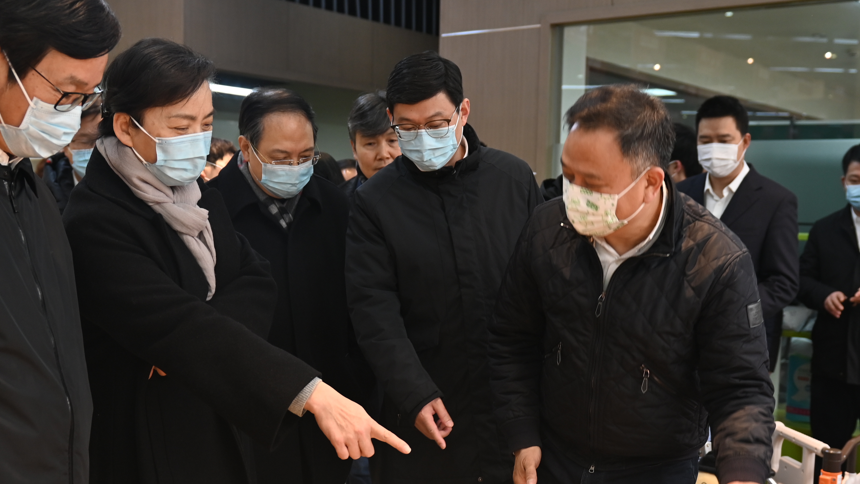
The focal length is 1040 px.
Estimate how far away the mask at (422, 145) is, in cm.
240.0
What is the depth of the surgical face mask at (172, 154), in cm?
196.0
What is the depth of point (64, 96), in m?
1.387
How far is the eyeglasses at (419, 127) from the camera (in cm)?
231.0
